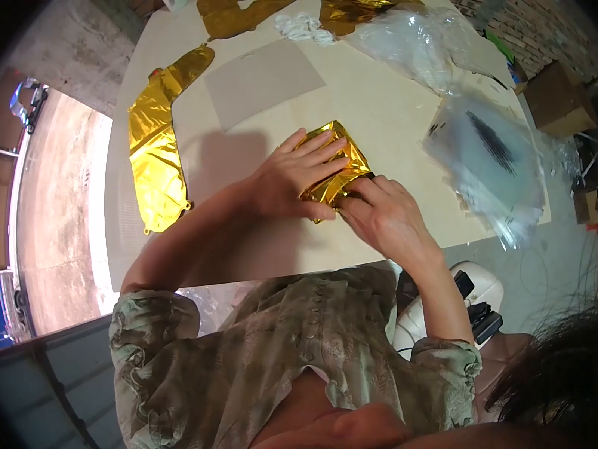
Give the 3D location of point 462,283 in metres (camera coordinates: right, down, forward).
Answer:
(0.527, 0.185, 0.590)

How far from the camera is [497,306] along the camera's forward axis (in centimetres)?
56.7

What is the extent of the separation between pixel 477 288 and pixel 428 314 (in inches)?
19.75

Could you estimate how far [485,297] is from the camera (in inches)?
22.55

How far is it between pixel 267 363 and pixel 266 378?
0.075 feet

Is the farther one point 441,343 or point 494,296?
point 494,296

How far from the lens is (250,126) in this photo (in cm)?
35.5

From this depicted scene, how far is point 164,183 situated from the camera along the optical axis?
0.361m

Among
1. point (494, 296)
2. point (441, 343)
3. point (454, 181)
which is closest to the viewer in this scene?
point (441, 343)

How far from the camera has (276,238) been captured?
32.6 centimetres

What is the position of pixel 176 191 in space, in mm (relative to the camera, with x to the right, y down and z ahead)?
(-215, -60, 359)

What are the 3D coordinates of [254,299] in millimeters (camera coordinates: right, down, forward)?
(-85, 141, 415)

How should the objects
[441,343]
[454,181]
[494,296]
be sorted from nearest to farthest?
[441,343]
[454,181]
[494,296]

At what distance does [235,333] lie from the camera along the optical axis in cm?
28.7

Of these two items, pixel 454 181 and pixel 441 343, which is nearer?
pixel 441 343

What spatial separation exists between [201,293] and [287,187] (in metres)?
1.188

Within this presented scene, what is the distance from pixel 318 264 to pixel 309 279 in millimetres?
166

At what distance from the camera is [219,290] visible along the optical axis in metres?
1.241

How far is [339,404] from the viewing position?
6.96 inches

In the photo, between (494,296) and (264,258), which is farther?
(494,296)

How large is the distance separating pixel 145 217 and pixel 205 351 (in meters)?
0.282

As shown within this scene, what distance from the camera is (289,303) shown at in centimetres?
38.4

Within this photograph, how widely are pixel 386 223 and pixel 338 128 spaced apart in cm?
17.3
